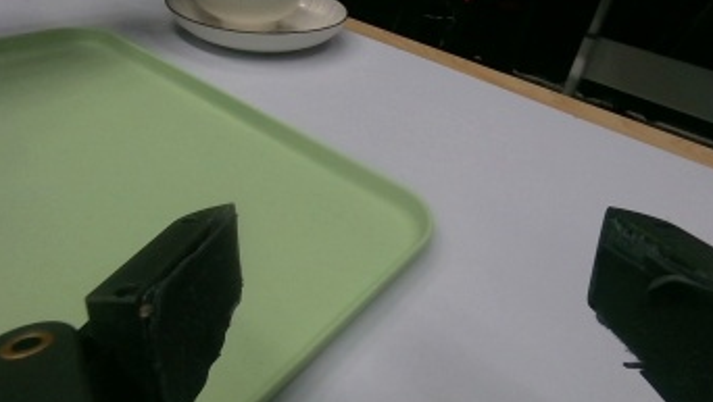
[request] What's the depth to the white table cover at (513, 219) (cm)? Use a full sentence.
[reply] The distance from the camera to the white table cover at (513, 219) is 28.1 centimeters.
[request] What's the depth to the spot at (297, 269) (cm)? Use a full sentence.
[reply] The distance from the camera to the spot at (297, 269) is 22.8 centimeters.
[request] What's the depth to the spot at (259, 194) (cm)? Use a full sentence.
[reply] The distance from the camera to the spot at (259, 194) is 27.0 centimeters.
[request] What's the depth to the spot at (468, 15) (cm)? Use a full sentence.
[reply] The distance from the camera to the spot at (468, 15) is 194.4 centimeters.
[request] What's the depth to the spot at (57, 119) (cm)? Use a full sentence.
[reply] The distance from the camera to the spot at (57, 119) is 31.0 centimeters.
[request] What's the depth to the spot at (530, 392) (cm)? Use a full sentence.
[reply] The distance from the camera to the spot at (530, 392) is 18.8 centimeters.
